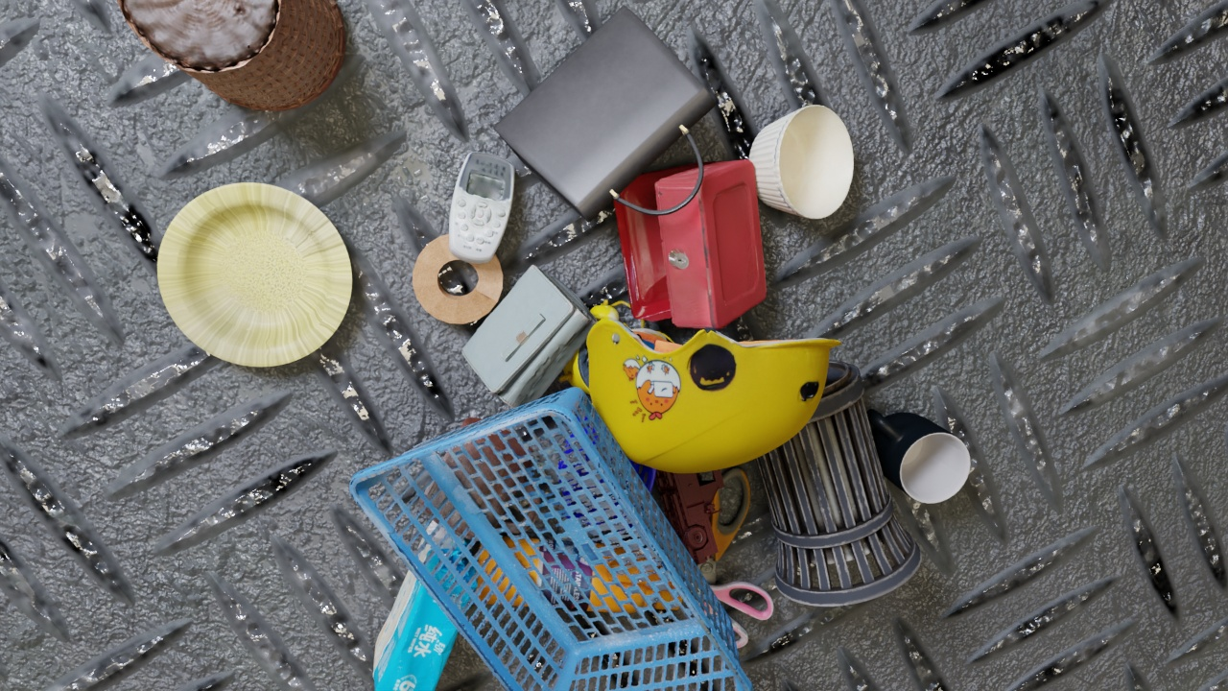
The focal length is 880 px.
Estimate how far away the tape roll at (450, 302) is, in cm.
93.2
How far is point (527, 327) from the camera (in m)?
0.894
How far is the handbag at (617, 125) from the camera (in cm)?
84.7
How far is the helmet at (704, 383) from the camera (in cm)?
84.3
